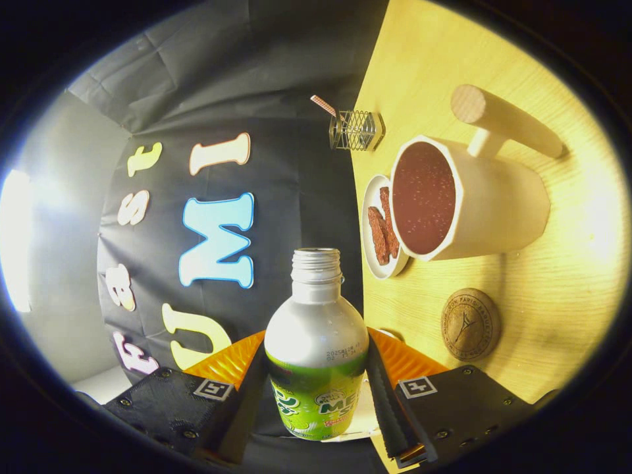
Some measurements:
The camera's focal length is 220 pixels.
**Depth estimate for the green label @ (316, 380), please. Tell me briefly.**
Estimated at 9.1cm.

**Which of point (187, 138) or the round brown wooden coaster @ (470, 324) is the shorter distance from the camera? Answer in a sentence.**
The round brown wooden coaster @ (470, 324) sits closer.

**How far away does point (330, 191) sit from the point where this was shot? Tell me briefly.**
Somewhere near 66.9cm.

**how far past point (499, 209) is point (293, 197), depth-wise
Tell me briefly.**
Roughly 59.2cm farther from the camera.

**From the viewpoint of this shot, is point (496, 266) under 10cm away? Write 1 for yes and 0 for no.**
0

**Checking: how far is point (141, 204) from my camera right now? Tell me briefly.**
71.3cm, roughly.

